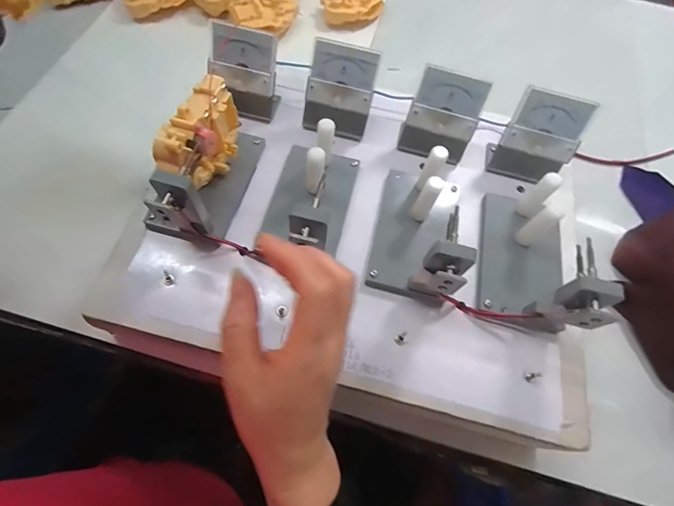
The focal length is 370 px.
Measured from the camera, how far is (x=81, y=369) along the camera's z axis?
1.628ft

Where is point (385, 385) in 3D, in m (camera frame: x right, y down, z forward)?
(0.036, 0.100, 0.283)

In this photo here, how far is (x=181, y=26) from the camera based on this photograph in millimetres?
524

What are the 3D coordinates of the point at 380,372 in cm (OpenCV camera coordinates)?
(3.3, 9.1, 28.7)

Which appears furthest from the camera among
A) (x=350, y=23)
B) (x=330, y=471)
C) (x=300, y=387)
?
(x=350, y=23)

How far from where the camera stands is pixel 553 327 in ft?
1.007

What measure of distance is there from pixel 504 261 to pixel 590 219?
20.0 cm

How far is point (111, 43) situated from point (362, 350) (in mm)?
539

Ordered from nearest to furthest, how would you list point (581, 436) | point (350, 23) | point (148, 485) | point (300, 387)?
point (300, 387), point (581, 436), point (148, 485), point (350, 23)

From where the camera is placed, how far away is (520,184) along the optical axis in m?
0.369

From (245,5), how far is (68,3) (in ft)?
0.811

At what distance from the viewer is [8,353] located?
45.3 cm

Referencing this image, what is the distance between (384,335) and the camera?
30.0cm

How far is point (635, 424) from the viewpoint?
0.360m

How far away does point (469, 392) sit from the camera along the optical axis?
286 millimetres

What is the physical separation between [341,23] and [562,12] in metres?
0.393

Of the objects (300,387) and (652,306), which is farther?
(652,306)

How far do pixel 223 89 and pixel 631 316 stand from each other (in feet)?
1.506

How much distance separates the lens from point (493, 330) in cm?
30.7

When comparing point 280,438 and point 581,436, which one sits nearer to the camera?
point 280,438

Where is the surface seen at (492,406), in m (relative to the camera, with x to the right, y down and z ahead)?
(0.116, 0.115, 0.285)

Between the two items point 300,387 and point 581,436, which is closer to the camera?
point 300,387

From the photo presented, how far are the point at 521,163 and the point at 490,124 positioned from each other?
5.8 cm
